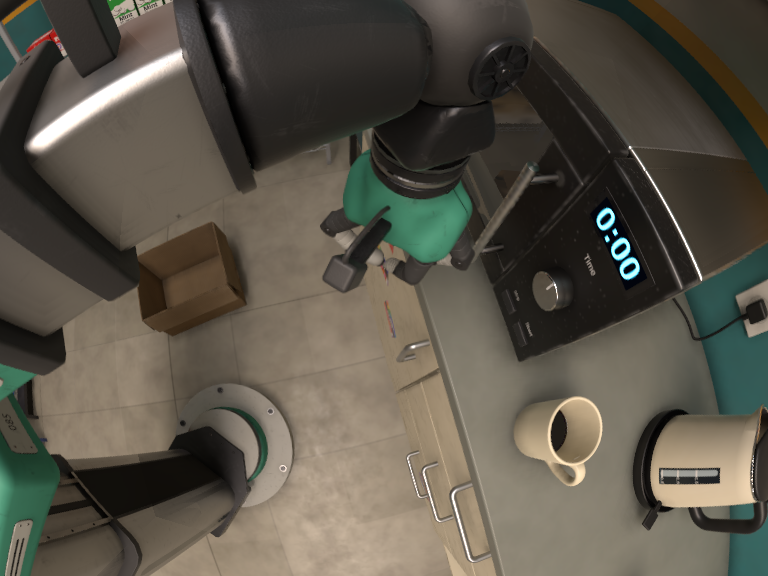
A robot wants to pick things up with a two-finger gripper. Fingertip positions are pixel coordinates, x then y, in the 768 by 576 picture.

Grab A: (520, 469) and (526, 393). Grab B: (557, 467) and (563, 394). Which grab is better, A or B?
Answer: B

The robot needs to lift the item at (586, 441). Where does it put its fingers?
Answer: [[557, 467], [564, 394]]

